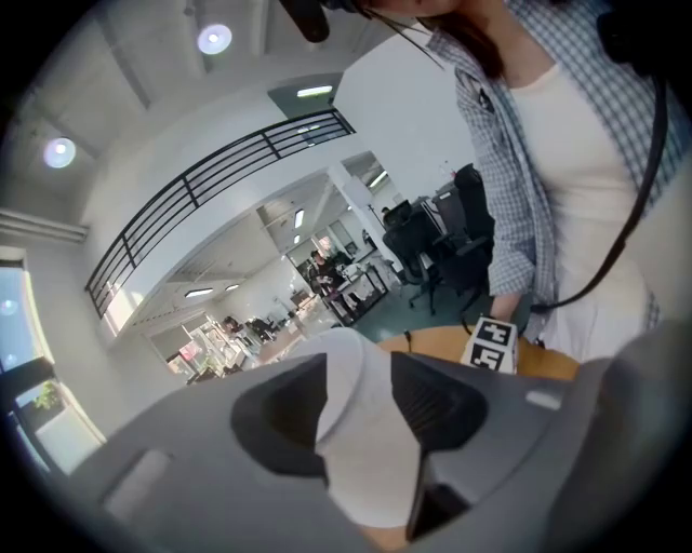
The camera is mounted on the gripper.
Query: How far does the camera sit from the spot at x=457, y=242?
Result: 1435 mm or so.
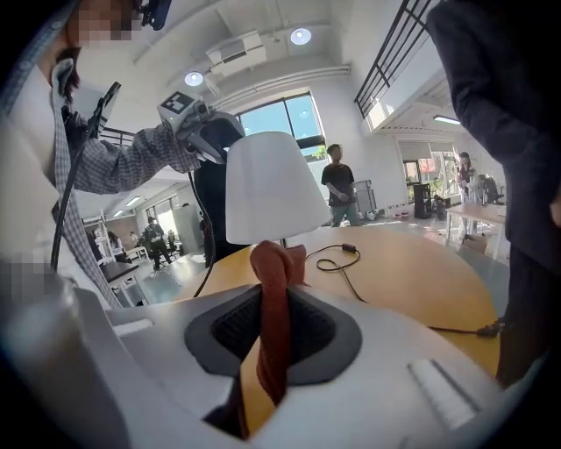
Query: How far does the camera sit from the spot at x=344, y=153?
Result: 3088 mm or so.
